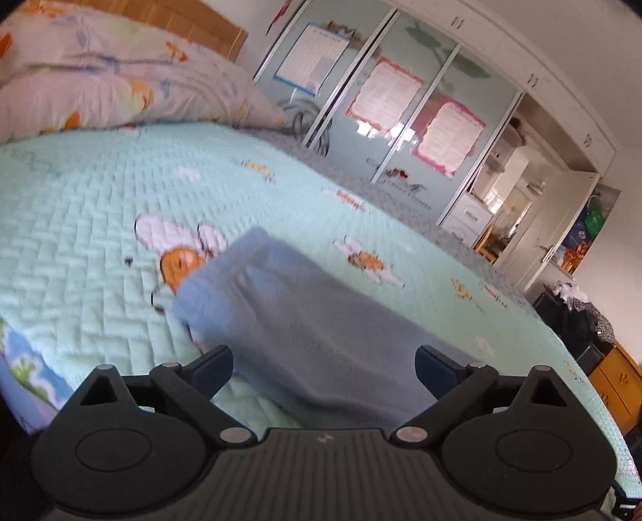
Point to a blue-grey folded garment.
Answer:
(304,320)

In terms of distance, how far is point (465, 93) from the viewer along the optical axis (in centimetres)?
206.0

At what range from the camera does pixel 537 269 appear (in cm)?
247.4

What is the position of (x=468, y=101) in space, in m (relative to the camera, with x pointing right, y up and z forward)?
(1.254, 1.534, 2.090)

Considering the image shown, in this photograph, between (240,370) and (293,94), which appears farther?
(293,94)

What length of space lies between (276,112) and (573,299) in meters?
2.368

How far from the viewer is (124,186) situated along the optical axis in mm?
295

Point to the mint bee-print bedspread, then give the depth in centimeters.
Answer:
[80,209], 21.7 centimeters

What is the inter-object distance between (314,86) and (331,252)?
7.834 ft

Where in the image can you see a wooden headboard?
(188, 20)

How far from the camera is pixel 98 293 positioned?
16.7cm

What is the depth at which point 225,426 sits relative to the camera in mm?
63

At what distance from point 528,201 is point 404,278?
3.651 m

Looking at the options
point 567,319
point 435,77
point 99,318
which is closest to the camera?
point 99,318

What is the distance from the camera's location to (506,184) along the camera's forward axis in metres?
2.917

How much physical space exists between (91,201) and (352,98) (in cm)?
252.4

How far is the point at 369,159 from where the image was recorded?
8.032 ft

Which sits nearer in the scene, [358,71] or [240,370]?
[240,370]

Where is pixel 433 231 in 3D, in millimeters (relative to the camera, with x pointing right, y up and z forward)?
(510, 209, 1335)

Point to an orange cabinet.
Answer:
[618, 377]

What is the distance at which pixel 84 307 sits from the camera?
0.150 m
